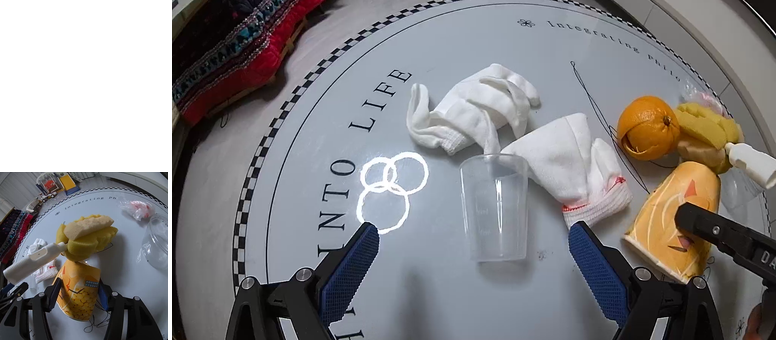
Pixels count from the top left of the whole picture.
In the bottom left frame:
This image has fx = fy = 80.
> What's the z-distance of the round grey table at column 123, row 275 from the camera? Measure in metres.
Close to 0.122 metres.
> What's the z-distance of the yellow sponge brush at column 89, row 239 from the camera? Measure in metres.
Close to 0.087 metres.
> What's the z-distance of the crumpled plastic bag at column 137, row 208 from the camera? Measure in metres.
Close to 0.127 metres.
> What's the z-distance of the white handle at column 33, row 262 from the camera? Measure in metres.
Close to 0.060 metres.
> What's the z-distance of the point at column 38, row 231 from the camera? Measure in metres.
Close to 0.287 metres.
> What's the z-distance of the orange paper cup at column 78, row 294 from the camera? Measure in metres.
Close to 0.094 metres.
